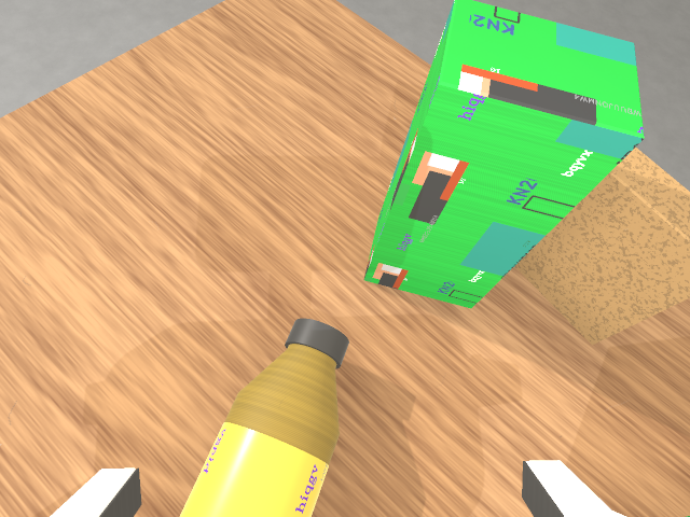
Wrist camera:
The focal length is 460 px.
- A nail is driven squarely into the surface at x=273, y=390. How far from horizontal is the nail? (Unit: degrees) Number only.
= 57
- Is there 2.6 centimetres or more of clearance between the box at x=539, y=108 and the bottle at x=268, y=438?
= Yes
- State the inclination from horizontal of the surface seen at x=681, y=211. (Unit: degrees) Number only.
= 0
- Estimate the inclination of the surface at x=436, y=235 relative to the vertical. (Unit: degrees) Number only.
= 0
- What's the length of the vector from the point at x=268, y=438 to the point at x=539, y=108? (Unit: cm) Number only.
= 15.8
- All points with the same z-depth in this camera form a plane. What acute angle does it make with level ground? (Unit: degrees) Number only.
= 28
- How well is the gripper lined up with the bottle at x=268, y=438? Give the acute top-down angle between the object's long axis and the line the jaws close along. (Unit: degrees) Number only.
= 69
